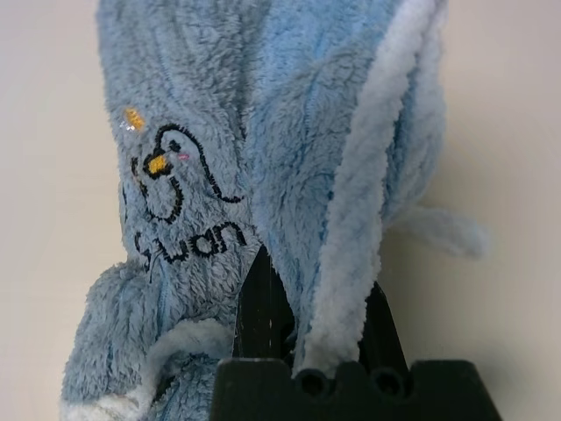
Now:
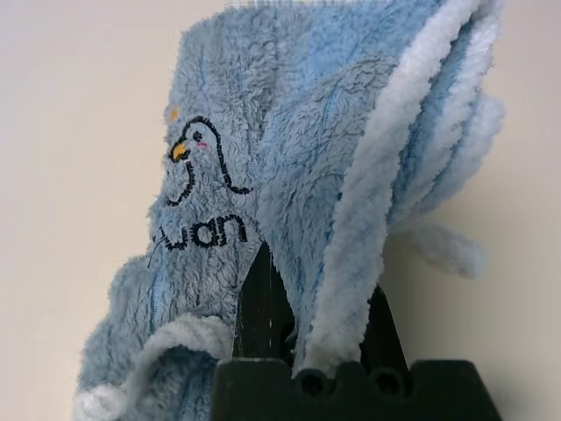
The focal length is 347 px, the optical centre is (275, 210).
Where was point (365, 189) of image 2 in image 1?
moved
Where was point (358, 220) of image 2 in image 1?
moved
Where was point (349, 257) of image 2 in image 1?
moved
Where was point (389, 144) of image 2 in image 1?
moved
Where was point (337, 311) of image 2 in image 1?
moved
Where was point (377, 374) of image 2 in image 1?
on the gripper
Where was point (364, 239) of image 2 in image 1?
moved
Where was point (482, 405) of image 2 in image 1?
on the gripper
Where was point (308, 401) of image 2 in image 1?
on the gripper
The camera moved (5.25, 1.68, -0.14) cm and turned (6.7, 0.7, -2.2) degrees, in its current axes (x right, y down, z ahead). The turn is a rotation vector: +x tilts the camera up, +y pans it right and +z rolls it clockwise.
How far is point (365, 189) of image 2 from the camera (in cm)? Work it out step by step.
In image 1: it moved, so can't triangulate
Estimated depth: about 7.9 cm
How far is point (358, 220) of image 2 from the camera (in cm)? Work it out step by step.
In image 1: it moved, so can't triangulate
Estimated depth: about 7.7 cm
